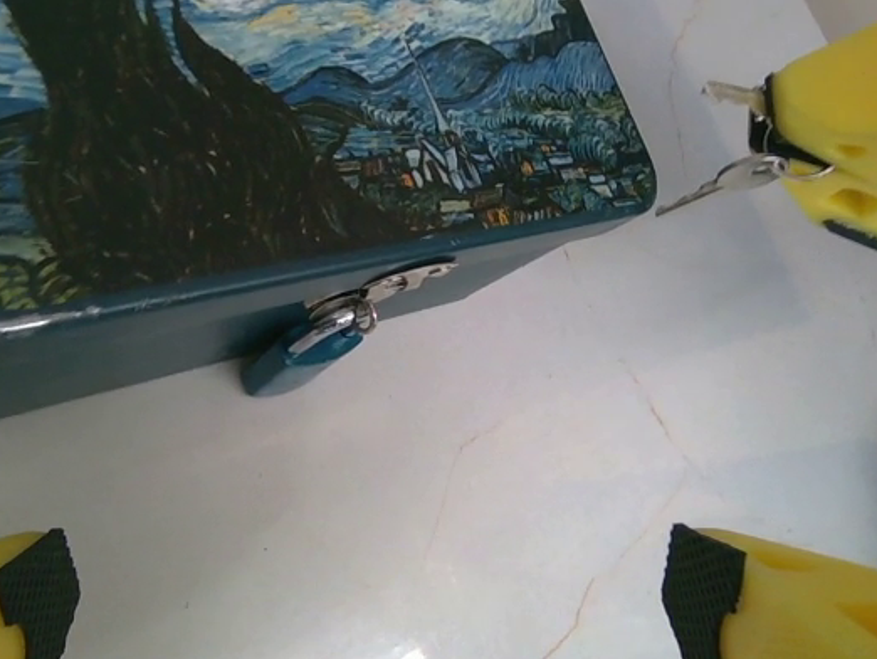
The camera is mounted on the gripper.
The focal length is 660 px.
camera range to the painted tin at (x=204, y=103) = 4.2 inches.
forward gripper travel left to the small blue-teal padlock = 2.5 inches.
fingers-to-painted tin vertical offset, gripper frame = Up by 2.3 inches.
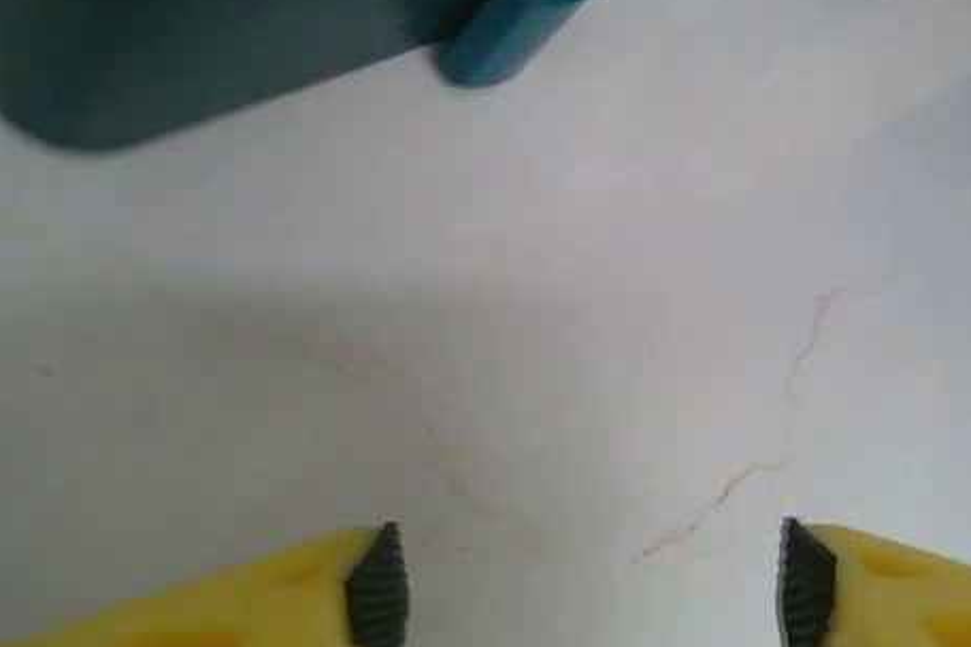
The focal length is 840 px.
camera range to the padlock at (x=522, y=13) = 5.6 inches.
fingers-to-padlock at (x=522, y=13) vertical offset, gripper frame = Up by 1.9 inches.
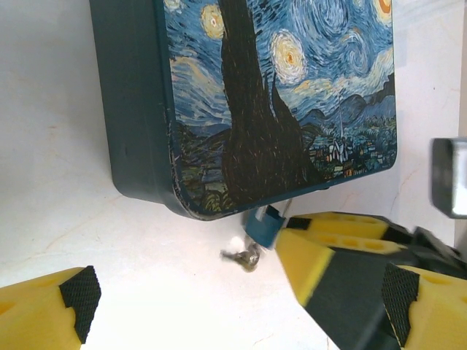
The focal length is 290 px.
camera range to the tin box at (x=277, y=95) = 4.6 inches.
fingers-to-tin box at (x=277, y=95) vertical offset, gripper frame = Up by 2.0 inches.
